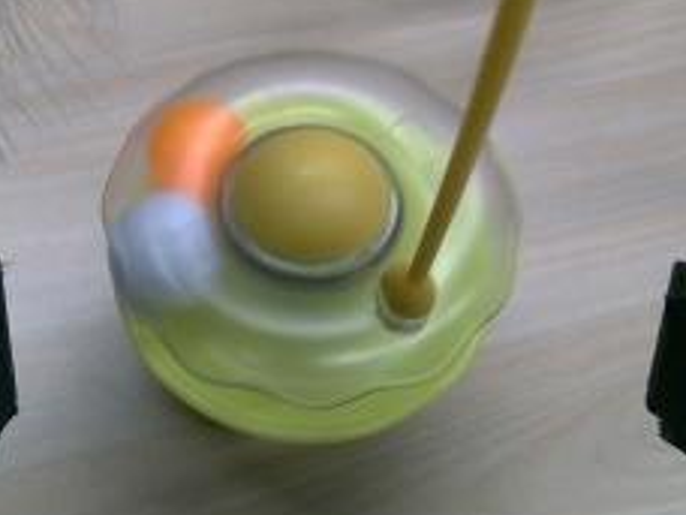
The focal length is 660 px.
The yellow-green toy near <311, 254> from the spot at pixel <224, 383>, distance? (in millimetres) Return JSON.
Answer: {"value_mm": 29}
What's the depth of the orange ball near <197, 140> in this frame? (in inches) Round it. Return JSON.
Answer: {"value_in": 5}
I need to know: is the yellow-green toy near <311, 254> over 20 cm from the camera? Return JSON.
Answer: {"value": false}
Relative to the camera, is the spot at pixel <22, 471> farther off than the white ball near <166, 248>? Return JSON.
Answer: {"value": true}
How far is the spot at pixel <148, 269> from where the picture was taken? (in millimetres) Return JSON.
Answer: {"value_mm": 125}
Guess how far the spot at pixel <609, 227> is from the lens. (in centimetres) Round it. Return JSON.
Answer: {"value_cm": 22}
